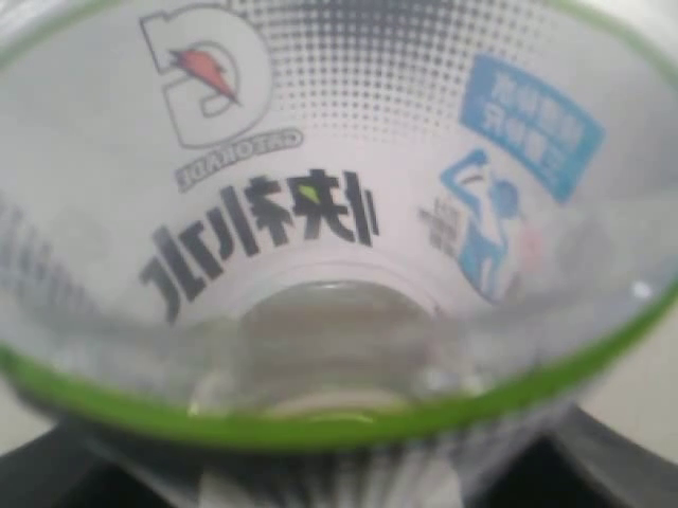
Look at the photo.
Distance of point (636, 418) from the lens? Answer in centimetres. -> 17.6
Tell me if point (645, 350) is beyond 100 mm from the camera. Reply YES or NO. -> YES
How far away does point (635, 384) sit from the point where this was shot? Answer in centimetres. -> 18.3
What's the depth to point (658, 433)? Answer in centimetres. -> 17.2
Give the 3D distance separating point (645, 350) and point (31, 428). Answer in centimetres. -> 21.9
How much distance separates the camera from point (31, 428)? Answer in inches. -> 7.2
